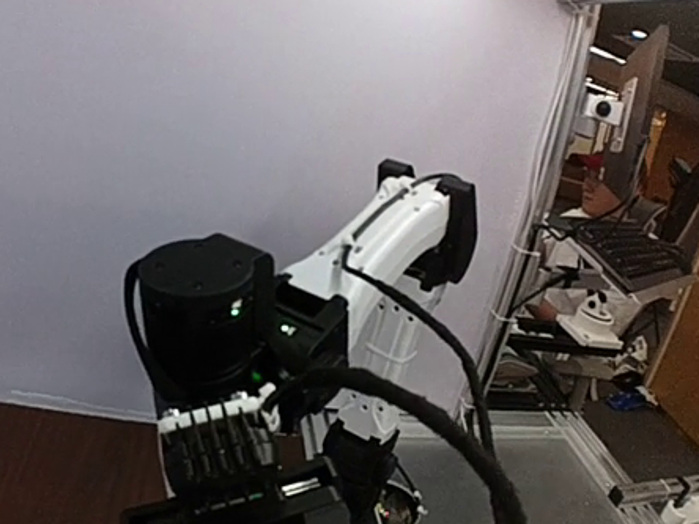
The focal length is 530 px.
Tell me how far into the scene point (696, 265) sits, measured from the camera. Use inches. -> ~100.1 in.
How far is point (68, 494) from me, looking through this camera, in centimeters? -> ~55.5 cm.
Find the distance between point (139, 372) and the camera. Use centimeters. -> ~75.8 cm.
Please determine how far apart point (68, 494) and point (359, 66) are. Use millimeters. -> ~669 mm.
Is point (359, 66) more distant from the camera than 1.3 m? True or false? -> False.
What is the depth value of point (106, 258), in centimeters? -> ~69.5 cm.
